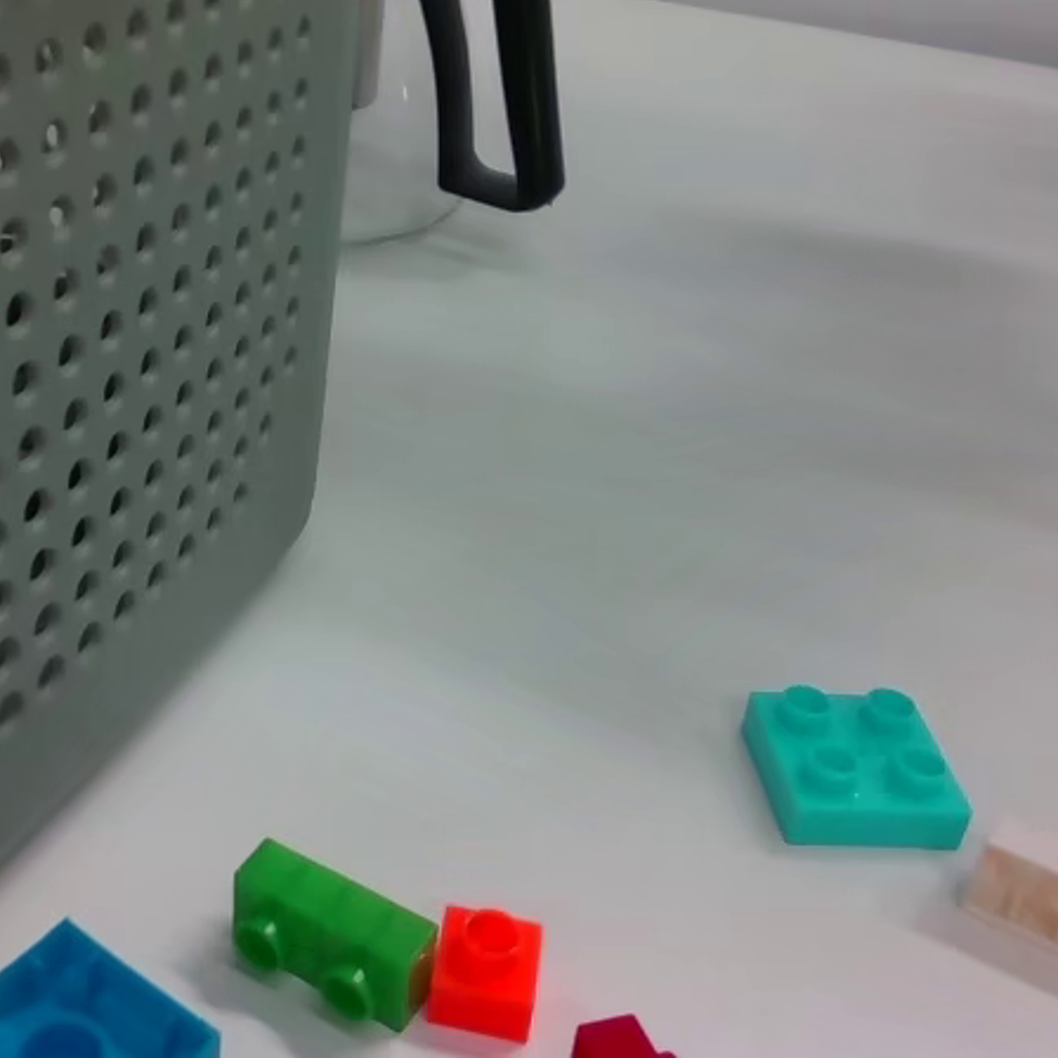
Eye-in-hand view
Input: Measured against the black handle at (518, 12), does the blue block at (853, 768) sit left or right in the frame? Answer in JSON.
Output: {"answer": "right"}
Input: Is the green block at (308, 922) too wide to fit between gripper fingers that open to 0.03 m? Answer in JSON.
Output: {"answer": false}
Input: Seen from the camera, does the black handle have to move closer or farther to get over to the green block at (308, 922)? Answer in JSON.
Output: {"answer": "closer"}
